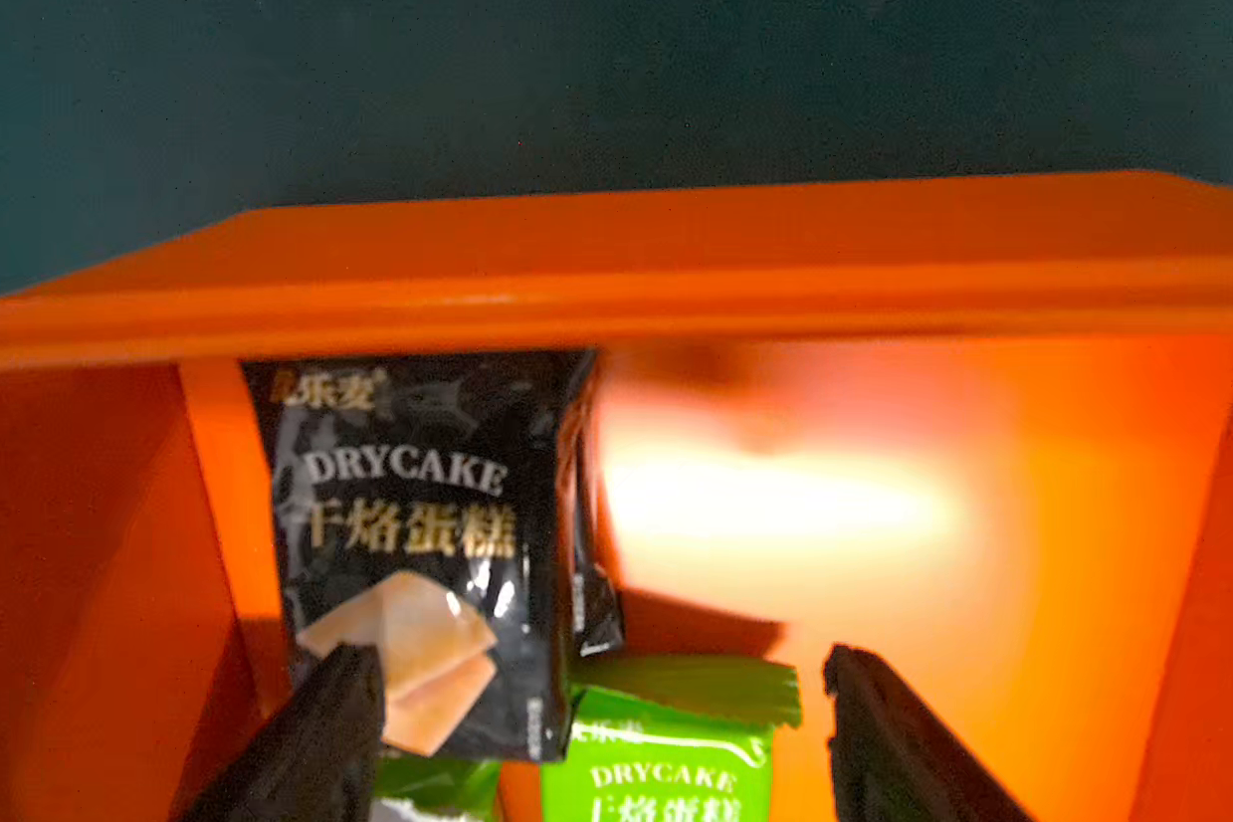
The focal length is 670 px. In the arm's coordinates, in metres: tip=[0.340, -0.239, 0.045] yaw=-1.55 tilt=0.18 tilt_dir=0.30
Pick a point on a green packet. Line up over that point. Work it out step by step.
Green packet: at (657, 796)
Where the gripper would land: (614, 581)
Error right in the picture ≈ 0.008 m
Error up in the picture ≈ -0.037 m
Picture right, in the arm's axes = (cos(yaw), sin(yaw)) = (cos(-1.55), sin(-1.55)) = (0.021, -1.000)
Picture up, in the arm's axes = (-sin(yaw), cos(yaw)) = (1.000, 0.021)
Move = error right × picture right + error up × picture up = 0.008 × (0.021, -1.000) + (-0.037) × (1.000, 0.021) = (-0.037, -0.009) m
New position = tip + move = (0.340, -0.239) + (-0.037, -0.009) = (0.303, -0.248) m
Distance to move = √((-0.037)² + (-0.009)²) = 0.038 m
Lined up already (within 0.02 m)? 0.038 ≥ 0.02, so no
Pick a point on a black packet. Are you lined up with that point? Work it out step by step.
Black packet: at (425, 452)
Where the gripper would land: (614, 581)
Error right in the picture ≈ -0.025 m
Error up in the picture ≈ 0.033 m
Picture right, in the arm's axes = (cos(yaw), sin(yaw)) = (cos(-1.55), sin(-1.55)) = (0.021, -1.000)
Picture up, in the arm's axes = (-sin(yaw), cos(yaw)) = (1.000, 0.021)
Move = error right × picture right + error up × picture up = -0.025 × (0.021, -1.000) + 0.033 × (1.000, 0.021) = (0.032, 0.026) m
New position = tip + move = (0.340, -0.239) + (0.032, 0.026) = (0.372, -0.213) m
Distance to move = √(0.032² + 0.026²) = 0.041 m
Lined up (within 0.02 m)? 0.041 ≥ 0.02, so no
